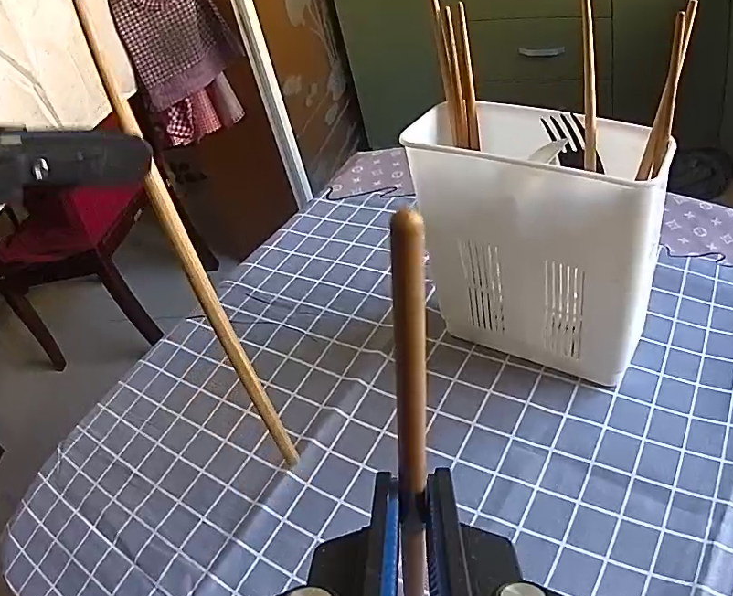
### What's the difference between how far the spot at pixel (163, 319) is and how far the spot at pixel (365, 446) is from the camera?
135.1 cm

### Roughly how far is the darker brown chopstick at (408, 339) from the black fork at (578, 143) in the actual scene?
24.5 cm

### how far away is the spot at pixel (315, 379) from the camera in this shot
40.4 cm

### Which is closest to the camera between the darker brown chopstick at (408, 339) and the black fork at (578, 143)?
the darker brown chopstick

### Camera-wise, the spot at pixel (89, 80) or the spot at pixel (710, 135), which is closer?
the spot at pixel (89, 80)

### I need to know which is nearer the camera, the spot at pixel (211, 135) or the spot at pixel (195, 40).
the spot at pixel (195, 40)

